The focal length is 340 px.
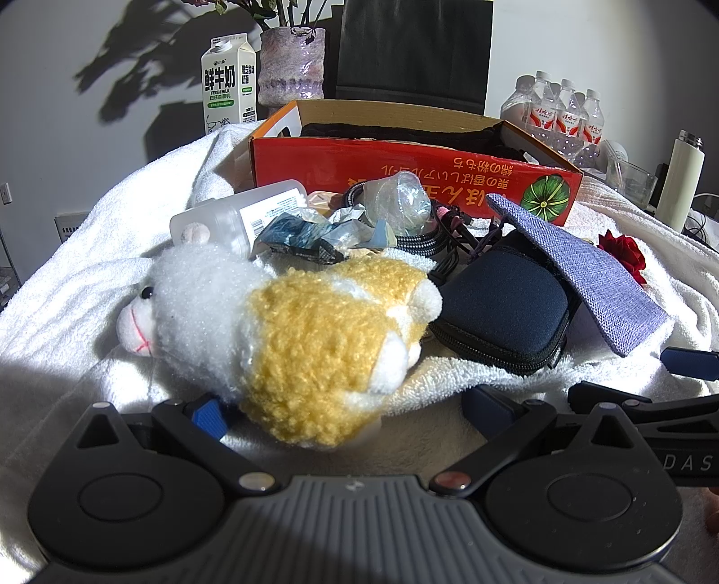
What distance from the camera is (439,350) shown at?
163mm

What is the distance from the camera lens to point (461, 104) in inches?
18.69

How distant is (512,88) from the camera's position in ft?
1.737

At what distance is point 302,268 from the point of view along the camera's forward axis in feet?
0.564

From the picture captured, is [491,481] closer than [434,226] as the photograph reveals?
Yes

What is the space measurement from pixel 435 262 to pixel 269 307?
14.0 cm

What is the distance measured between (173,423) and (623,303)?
23.0 cm

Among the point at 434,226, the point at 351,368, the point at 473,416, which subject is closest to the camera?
the point at 351,368

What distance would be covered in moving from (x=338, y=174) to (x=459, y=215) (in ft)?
0.364

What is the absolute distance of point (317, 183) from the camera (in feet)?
0.942

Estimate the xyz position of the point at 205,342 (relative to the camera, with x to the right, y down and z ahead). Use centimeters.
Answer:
(-4.8, 1.3, 9.8)

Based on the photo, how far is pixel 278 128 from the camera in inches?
13.61

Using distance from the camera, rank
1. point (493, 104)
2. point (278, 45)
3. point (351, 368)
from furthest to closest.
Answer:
point (493, 104), point (278, 45), point (351, 368)

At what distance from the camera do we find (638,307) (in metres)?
0.160

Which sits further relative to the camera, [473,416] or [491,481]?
[473,416]

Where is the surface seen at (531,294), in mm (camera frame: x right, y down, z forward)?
(91, -3, 158)

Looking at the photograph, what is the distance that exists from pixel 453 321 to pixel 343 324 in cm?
7.5

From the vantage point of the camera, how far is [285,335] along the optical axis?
95 mm

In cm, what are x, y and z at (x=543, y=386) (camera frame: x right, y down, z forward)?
(9.0, 4.1, 14.0)

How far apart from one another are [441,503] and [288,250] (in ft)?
0.491

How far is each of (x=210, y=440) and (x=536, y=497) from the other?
0.075 m

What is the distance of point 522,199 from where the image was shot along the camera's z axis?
0.961ft

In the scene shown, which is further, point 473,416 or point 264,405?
point 473,416
